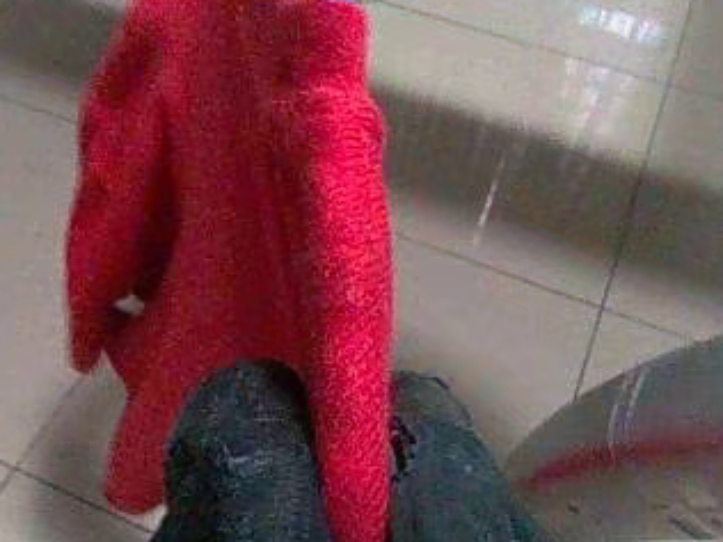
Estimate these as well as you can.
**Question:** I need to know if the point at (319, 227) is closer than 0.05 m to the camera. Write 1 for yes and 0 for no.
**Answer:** 0

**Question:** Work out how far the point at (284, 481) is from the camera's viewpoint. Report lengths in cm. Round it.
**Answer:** approximately 7 cm

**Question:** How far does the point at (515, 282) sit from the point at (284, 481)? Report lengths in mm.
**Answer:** approximately 1222 mm

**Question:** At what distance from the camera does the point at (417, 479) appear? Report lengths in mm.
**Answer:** approximately 70 mm

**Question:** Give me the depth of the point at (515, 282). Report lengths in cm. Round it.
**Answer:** approximately 127 cm

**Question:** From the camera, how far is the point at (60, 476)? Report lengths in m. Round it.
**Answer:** approximately 0.96 m

